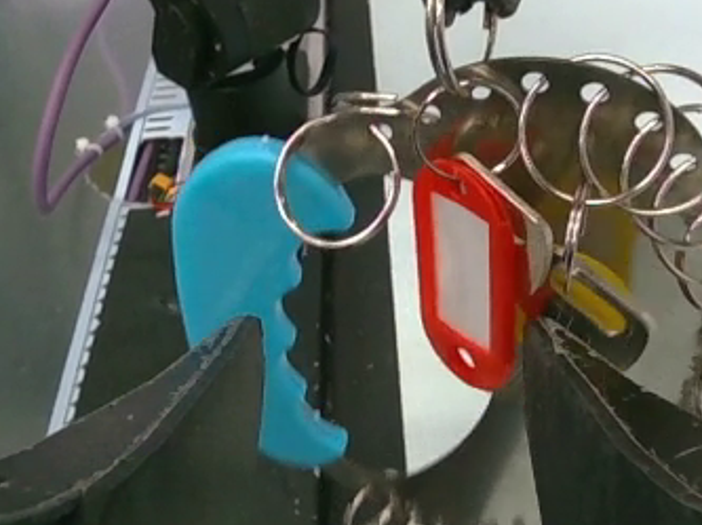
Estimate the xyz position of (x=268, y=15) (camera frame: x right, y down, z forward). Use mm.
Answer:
(-43, -129, 429)

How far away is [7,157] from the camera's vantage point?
21.54 inches

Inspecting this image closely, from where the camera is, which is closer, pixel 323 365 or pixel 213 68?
pixel 323 365

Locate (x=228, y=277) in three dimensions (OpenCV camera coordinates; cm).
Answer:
(-2.3, 0.3, 15.7)

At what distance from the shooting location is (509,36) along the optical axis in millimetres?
599

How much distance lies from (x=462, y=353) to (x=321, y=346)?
0.266m

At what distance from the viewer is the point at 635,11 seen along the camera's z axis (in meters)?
0.606

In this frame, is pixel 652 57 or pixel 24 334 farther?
pixel 652 57

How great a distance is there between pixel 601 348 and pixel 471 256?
0.029 m

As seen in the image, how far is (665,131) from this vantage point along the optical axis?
13.1cm

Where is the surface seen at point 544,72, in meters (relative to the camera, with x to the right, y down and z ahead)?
(0.031, -0.031, 0.130)

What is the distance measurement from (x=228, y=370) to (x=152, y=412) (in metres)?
0.020

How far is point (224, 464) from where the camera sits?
0.114m

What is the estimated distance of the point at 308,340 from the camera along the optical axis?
1.364 feet

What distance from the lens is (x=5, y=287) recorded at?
18.28 inches

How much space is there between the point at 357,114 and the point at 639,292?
0.057 meters

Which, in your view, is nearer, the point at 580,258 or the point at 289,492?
the point at 580,258

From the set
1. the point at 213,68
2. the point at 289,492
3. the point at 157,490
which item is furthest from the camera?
the point at 213,68

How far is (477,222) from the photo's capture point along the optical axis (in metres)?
0.136

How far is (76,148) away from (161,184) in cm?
7.5

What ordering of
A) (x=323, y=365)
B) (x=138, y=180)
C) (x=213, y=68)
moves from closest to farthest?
(x=323, y=365) < (x=213, y=68) < (x=138, y=180)

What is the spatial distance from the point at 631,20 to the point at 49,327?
454mm

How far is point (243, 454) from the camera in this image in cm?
12.8
